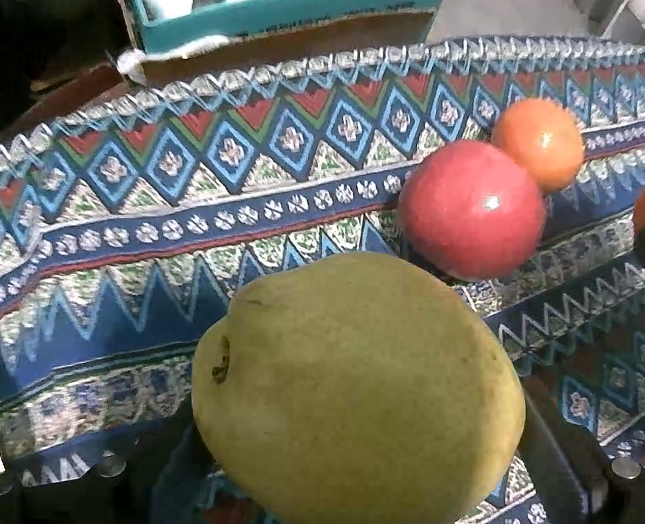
> I wonder if point (176, 514) is further away from the camera than point (468, 212). Reply YES or NO.
NO
> Checking: how far is point (274, 302) from point (176, 514) in cm? Leave out the unit.
4.9
> So how much further back is point (168, 23) than point (274, 302), then in cm? Leave out the unit.
23.8
> Compare point (23, 408) with point (209, 397): which one is closer to the camera?
point (209, 397)
> I'd like the distance from the camera to point (458, 458). (Unit: cm) Leave out the unit.
7.0
> Length of the straight line joining point (209, 397) and point (468, 212) in cm? Leave out the unit.
14.7
